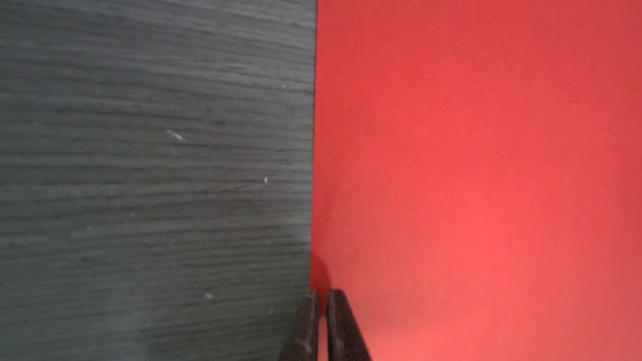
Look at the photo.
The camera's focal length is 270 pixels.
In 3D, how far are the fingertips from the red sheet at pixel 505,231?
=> approx. 0.079 meters
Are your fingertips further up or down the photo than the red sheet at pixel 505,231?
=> down
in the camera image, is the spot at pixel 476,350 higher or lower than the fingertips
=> lower
